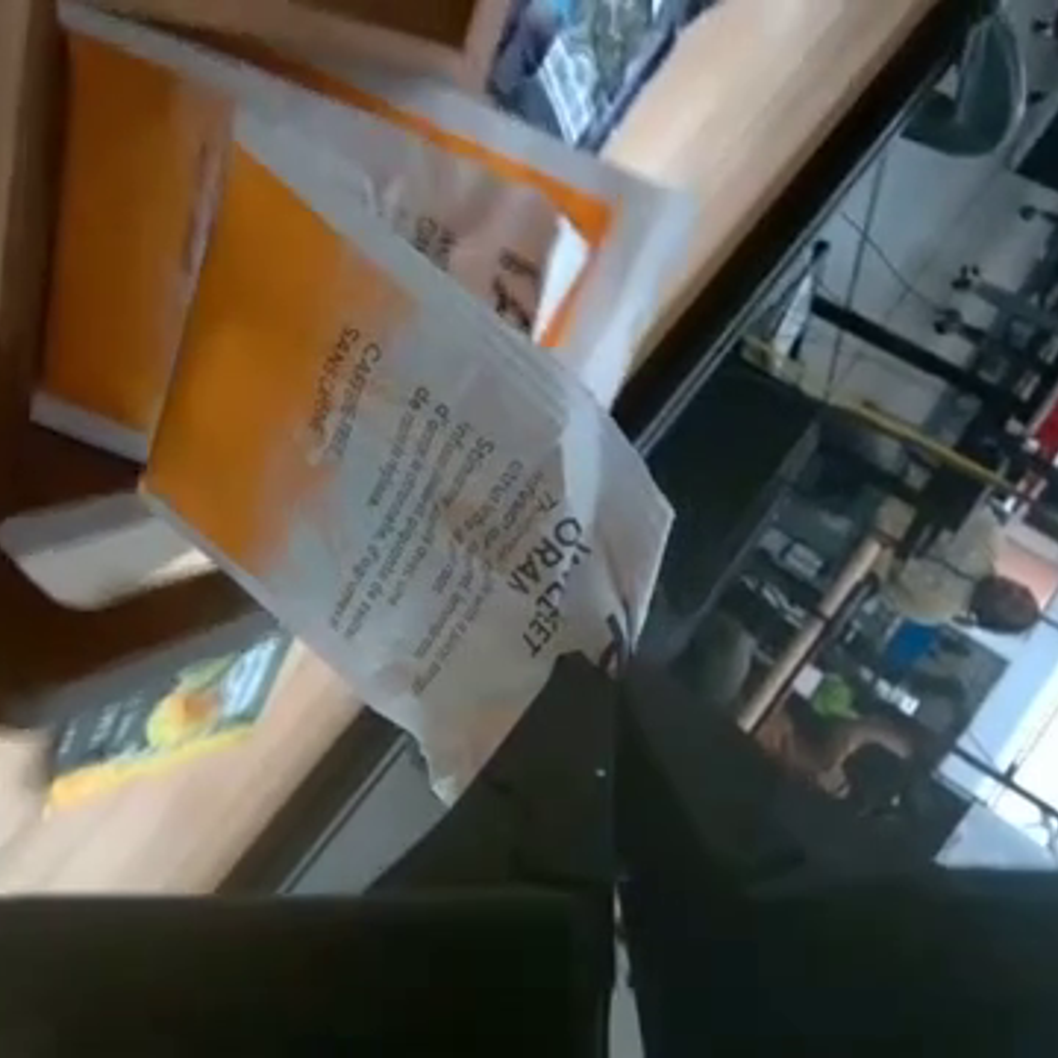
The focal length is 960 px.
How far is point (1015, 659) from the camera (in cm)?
301.2
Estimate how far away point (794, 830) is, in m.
0.066
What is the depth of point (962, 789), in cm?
294.2
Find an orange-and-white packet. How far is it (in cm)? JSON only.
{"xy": [395, 468], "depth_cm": 10.4}
